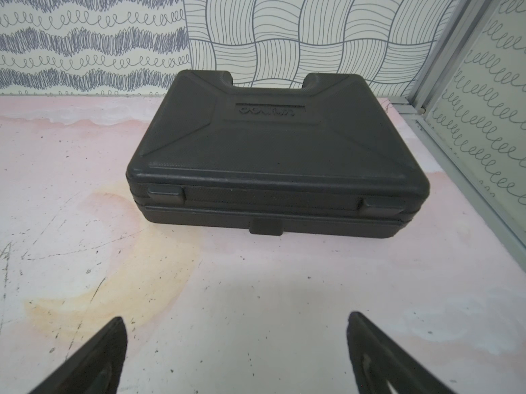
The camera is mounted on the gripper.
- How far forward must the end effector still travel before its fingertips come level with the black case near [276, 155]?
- The fingertips would come level with the black case near [276, 155] after a forward move of 0.114 metres.
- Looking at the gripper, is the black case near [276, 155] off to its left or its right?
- The black case near [276, 155] lies to the gripper's right.
